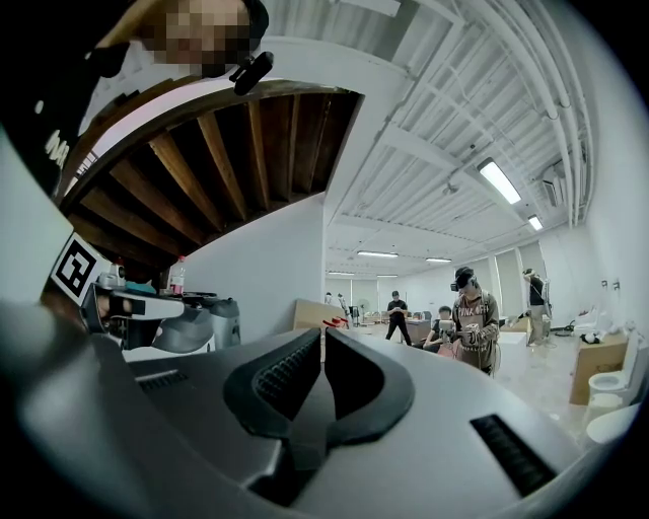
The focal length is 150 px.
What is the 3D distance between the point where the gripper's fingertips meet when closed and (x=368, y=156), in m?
1.489

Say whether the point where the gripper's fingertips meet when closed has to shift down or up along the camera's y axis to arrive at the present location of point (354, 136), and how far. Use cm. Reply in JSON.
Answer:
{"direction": "up", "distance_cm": 99.3}

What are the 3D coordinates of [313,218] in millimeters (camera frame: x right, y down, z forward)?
(-145, -452, 1873)

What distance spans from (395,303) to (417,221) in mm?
2154

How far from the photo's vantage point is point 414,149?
3.608 ft

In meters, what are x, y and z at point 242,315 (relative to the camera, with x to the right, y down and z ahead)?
(-0.840, 0.622, 1.391)

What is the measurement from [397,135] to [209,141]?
140.8 cm

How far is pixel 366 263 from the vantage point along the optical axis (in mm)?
4486

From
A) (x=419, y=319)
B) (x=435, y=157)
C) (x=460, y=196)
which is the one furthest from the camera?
(x=419, y=319)

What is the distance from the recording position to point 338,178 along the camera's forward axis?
1.520m

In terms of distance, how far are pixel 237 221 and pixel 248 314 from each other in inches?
39.61

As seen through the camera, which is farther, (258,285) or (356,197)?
(356,197)

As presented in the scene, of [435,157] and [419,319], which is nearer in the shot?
[435,157]

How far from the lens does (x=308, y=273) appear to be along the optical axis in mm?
1703

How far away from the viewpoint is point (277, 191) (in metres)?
1.536

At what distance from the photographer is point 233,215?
1443 mm

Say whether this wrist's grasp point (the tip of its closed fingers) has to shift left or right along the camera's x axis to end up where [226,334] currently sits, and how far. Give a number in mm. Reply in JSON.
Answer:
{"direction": "left", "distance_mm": 699}

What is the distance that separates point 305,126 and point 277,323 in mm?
1815

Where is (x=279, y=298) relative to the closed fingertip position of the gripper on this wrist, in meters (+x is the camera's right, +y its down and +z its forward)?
(-0.478, 0.408, 1.436)

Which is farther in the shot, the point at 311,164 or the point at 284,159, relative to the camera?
the point at 311,164

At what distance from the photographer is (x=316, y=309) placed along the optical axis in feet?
5.135

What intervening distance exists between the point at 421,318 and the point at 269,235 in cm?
456.2

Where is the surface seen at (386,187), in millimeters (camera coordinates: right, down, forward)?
(840, -929, 1921)

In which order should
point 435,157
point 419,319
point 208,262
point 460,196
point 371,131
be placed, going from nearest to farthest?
1. point 371,131
2. point 435,157
3. point 208,262
4. point 460,196
5. point 419,319

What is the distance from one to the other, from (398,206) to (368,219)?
604 millimetres

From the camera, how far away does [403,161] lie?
4.828ft

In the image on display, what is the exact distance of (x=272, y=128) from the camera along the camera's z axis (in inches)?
33.55
